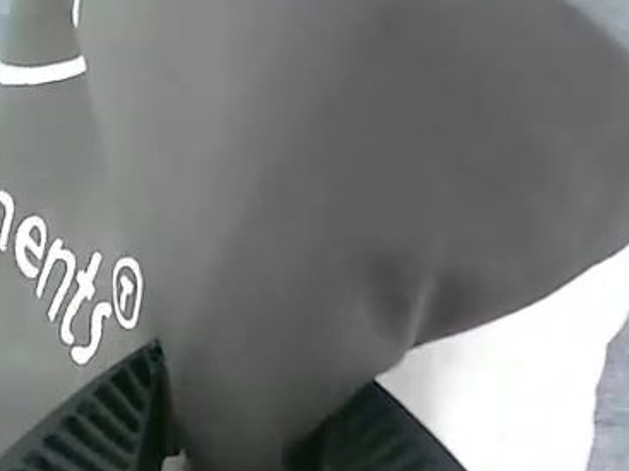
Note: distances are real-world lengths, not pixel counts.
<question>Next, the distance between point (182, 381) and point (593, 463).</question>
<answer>~0.218m</answer>
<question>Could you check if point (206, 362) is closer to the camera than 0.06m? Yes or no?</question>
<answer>no</answer>
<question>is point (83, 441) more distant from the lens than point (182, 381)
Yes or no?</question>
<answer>no</answer>
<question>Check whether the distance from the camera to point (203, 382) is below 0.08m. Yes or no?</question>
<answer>no</answer>
